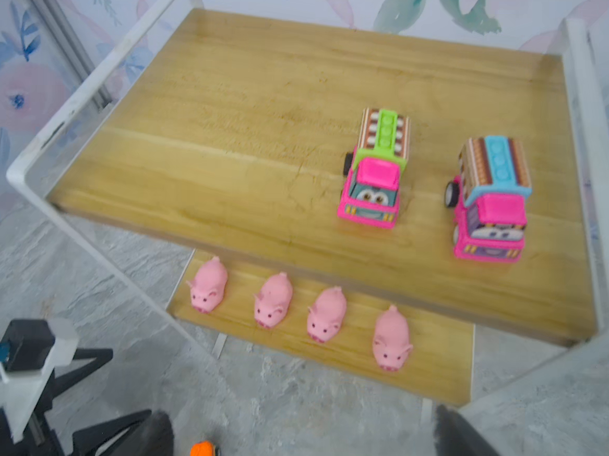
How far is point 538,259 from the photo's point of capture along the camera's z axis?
6.68 inches

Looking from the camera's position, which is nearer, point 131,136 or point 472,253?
point 472,253

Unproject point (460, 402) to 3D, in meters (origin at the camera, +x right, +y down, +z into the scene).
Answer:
(0.131, 0.138, 0.294)

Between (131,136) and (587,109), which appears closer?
(587,109)

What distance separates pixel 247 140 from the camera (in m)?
0.219

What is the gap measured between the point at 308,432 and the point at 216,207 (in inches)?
13.77

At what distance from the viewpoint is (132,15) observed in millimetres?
599

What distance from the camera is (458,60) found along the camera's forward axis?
0.821ft

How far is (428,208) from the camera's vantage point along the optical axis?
18.8 centimetres

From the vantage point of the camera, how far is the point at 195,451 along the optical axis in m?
0.399

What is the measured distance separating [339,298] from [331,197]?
0.148 metres

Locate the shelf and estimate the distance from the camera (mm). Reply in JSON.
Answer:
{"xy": [254, 145], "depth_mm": 217}

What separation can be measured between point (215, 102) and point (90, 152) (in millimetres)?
83

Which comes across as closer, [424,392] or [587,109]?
[587,109]

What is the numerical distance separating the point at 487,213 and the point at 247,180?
4.93 inches

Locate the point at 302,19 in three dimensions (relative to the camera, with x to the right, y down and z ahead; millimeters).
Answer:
(-3, -274, 493)

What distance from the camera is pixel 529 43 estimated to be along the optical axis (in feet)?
1.334

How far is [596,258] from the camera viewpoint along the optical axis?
0.173 m
